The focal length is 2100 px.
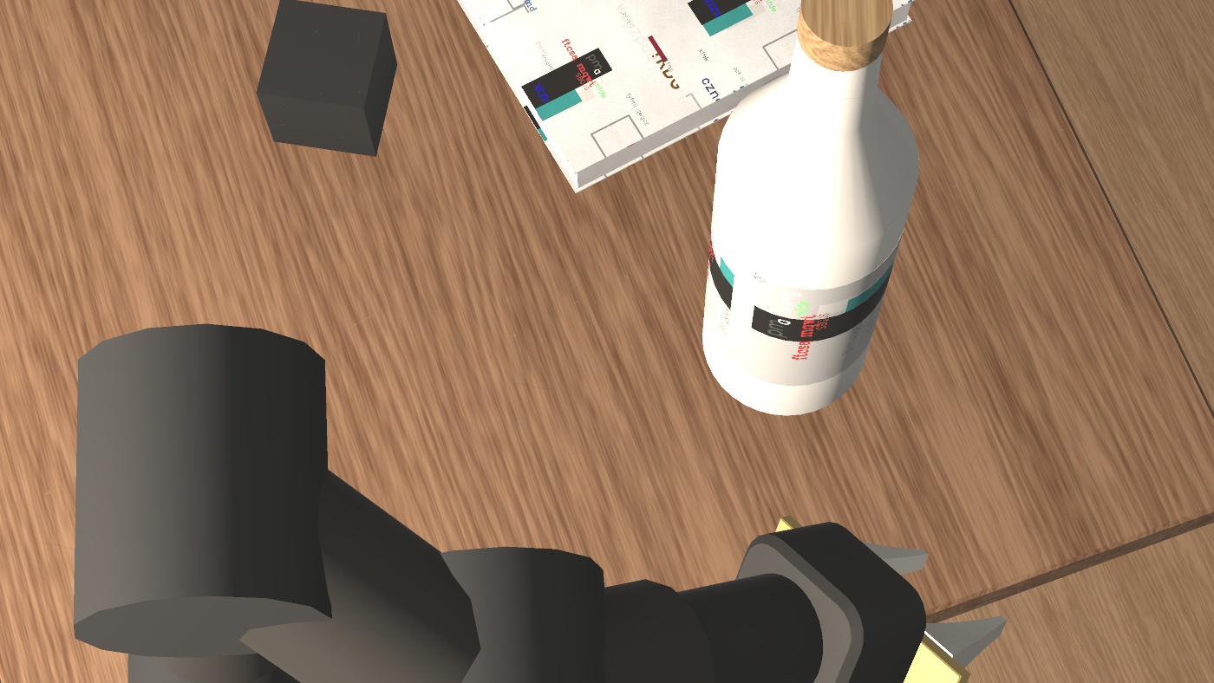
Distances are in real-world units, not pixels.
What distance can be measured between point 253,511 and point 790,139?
0.824ft

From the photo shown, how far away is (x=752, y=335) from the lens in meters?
0.87

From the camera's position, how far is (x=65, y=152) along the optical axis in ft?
3.29

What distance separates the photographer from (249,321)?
97.1 cm

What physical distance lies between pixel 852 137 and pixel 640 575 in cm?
26.5

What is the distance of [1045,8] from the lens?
204.8 centimetres

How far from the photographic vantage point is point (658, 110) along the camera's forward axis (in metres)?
0.98

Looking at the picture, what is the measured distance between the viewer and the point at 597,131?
979 mm

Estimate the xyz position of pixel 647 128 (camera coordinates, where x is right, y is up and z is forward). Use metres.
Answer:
(0.019, 0.099, 0.979)

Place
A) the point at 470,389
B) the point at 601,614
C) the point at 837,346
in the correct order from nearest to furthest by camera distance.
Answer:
1. the point at 601,614
2. the point at 837,346
3. the point at 470,389

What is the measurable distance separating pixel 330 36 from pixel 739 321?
0.24 m

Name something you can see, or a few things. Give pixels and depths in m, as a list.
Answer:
- cube (328,77): 0.960 m

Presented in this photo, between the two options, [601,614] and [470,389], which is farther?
[470,389]

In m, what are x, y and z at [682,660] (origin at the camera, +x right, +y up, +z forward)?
(0.025, -0.104, 0.688)

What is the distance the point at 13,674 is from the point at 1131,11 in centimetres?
144.6

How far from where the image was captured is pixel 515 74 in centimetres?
99.0

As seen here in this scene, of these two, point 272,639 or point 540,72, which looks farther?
point 540,72

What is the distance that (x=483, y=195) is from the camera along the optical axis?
99.3 centimetres
